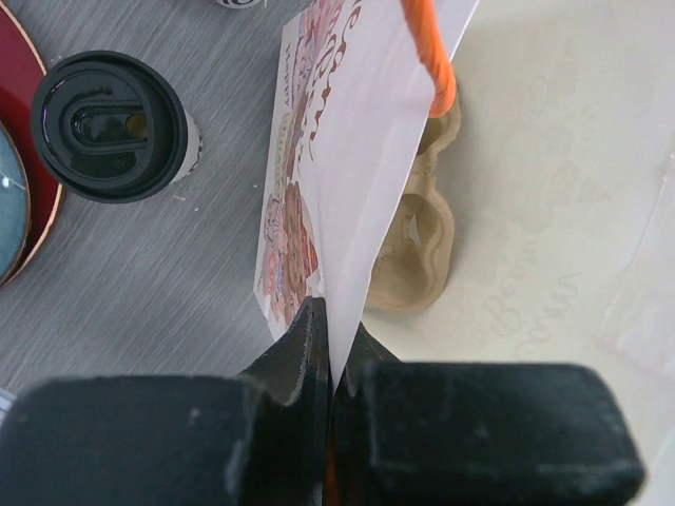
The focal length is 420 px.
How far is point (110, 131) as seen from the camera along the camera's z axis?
23.6 centimetres

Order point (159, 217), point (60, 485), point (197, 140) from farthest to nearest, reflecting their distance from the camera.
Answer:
point (159, 217)
point (197, 140)
point (60, 485)

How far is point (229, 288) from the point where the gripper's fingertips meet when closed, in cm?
24.9

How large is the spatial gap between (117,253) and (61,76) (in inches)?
6.84

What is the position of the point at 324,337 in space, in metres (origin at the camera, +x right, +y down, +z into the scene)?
(-0.004, 0.022, 0.108)

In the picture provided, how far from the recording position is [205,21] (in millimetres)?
338

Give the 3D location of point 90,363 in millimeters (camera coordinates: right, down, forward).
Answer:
(-230, 100, 380)

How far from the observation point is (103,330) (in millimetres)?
376

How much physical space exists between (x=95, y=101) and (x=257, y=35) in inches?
6.44

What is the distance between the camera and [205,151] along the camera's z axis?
0.36 meters

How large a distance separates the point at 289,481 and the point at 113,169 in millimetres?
232

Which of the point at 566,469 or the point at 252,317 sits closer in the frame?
the point at 566,469

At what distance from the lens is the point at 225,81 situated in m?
0.35

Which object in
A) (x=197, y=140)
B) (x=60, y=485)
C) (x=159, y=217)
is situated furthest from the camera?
(x=159, y=217)

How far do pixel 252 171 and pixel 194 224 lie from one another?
70 mm

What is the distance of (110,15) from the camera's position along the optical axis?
332mm

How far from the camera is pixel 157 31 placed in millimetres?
336

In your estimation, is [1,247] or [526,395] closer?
[526,395]

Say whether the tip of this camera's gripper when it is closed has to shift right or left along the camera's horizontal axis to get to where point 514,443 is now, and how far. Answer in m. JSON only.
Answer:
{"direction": "right", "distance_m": 0.017}

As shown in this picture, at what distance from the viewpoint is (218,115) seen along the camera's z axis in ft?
1.15

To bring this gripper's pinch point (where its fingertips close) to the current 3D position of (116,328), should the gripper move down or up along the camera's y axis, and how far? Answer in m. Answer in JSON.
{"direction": "down", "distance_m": 0.049}

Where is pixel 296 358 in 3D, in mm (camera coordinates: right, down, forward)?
(-9, 22, 90)

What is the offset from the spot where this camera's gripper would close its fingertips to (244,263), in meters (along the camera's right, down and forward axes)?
(-0.082, -0.011, 0.226)

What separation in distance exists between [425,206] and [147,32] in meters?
0.28

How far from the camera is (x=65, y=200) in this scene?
353mm

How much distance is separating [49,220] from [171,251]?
95 mm

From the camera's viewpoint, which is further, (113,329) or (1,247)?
(113,329)
